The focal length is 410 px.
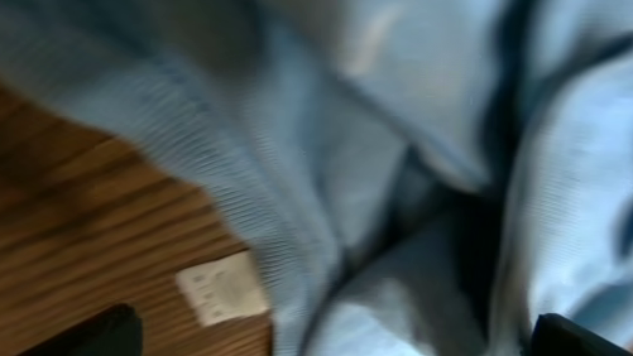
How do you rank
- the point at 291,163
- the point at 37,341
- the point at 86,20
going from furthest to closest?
the point at 37,341, the point at 291,163, the point at 86,20

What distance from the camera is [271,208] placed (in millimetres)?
116

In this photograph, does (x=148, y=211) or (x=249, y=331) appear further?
(x=249, y=331)

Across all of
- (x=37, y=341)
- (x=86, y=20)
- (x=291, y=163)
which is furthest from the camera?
(x=37, y=341)

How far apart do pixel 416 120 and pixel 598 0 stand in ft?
0.167

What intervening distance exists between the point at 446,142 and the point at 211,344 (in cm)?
10.6

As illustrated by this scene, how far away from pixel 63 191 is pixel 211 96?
4.3 cm

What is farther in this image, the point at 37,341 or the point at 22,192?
the point at 37,341

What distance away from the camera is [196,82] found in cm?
9.1

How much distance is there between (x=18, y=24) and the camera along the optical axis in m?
0.080

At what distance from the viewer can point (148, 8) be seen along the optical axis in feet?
0.268

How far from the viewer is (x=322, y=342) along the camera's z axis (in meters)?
0.141

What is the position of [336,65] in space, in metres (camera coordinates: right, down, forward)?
(0.004, -0.024, 0.087)

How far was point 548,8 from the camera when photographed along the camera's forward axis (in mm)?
90

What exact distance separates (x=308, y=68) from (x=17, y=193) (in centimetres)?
7.4

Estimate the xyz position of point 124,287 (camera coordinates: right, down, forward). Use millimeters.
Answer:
(-56, 32, 121)

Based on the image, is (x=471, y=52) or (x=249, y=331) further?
(x=249, y=331)

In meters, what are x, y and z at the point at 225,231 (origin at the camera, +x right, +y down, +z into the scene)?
(-0.026, 0.015, 0.118)

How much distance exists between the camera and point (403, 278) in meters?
0.113

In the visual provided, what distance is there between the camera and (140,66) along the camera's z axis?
88 millimetres

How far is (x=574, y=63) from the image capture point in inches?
3.89

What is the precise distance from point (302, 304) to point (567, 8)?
0.365 feet

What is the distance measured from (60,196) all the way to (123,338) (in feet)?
0.124
